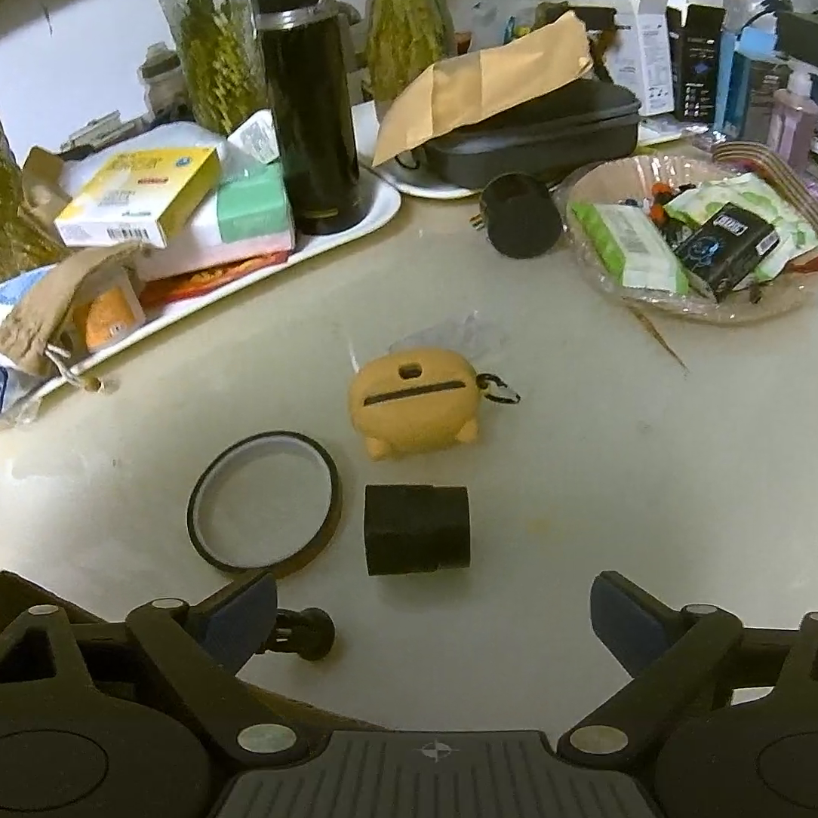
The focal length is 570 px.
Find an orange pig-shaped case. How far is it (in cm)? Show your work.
Position in the image: (416, 401)
Edges: (420, 345), (442, 449)
Size in the image = √((442 - 420)² + (449 - 345)²) = 106 px
Actual size ≈ 5.7 cm
Distance from the camera = focal length · actual size / size in the image = 570 · 5.7 / 106 = 30.7 cm
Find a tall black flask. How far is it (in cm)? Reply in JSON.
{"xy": [311, 107], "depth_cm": 36.9}
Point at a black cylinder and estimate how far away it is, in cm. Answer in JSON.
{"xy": [418, 539], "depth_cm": 24.0}
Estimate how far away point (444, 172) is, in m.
0.45
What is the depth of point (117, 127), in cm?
70.8
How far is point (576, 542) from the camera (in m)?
0.27
